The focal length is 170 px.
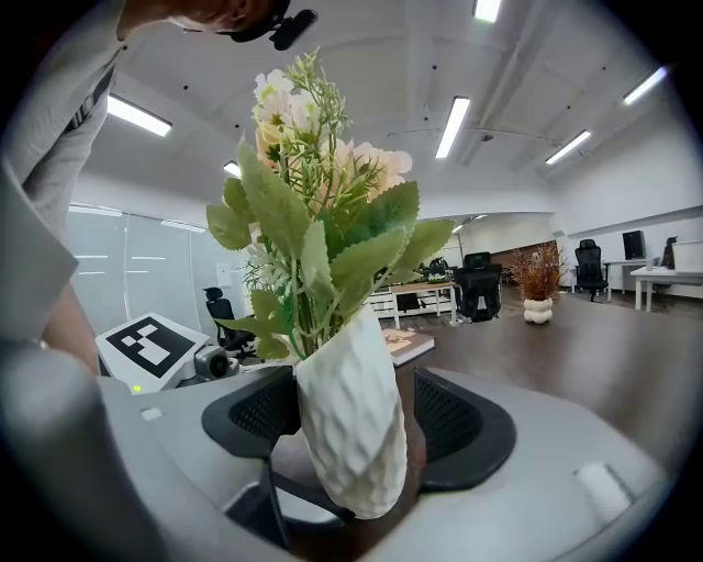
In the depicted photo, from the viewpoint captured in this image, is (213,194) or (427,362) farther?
(213,194)

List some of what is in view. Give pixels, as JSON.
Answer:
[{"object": "white textured vase", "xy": [352, 429]}]

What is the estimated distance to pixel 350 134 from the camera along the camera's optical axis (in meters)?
2.403

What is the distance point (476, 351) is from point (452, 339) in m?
0.109

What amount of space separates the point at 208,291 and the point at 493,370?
99.20 inches

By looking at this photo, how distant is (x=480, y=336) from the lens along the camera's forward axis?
0.438 m

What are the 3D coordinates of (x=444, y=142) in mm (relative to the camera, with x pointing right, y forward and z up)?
(1290, 1707, 2012)

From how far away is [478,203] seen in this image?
115.27 inches

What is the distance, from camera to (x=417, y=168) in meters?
3.162

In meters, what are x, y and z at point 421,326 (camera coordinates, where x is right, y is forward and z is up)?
(1.219, 2.755, -0.727)

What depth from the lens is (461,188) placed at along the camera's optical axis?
9.790 ft

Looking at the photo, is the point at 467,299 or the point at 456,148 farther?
the point at 456,148

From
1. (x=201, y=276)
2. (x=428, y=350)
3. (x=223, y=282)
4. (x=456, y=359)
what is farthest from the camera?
(x=223, y=282)

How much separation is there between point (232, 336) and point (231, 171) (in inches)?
94.42

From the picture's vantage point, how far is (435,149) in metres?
2.656

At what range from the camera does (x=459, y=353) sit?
37.5 centimetres

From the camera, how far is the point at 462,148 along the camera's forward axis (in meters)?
2.445

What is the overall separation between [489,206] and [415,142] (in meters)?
2.130
